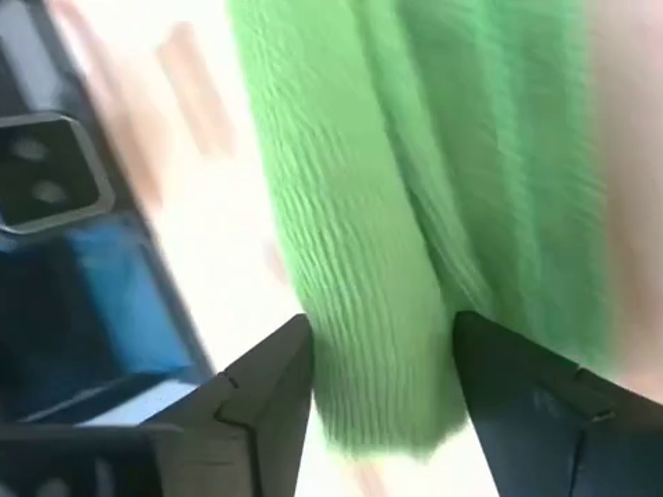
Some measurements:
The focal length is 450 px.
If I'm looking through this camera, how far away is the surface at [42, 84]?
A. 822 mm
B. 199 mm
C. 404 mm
B. 199 mm

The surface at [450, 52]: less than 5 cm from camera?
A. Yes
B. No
B. No

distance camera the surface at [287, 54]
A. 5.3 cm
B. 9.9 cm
B. 9.9 cm

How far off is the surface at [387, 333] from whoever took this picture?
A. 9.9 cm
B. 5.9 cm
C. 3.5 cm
A. 9.9 cm

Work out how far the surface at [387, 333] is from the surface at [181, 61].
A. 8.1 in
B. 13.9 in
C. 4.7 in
C. 4.7 in

